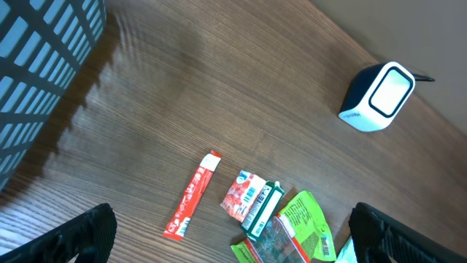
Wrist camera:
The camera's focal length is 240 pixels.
The lateral and vertical move bringing the gripper in line with the long red packet seen at 176,229 is 9.1 centimeters to the left and 23.0 centimeters down.
Relative to the end effector, the snack packet seen at 246,186 falls on the right.
Along where the gripper points, the separation between its tips and the long red packet seen at 176,229 is 19.7 centimeters.
Looking down the gripper's axis, the fingertips are behind the snack packet seen at 246,186 by 22.5 centimeters.
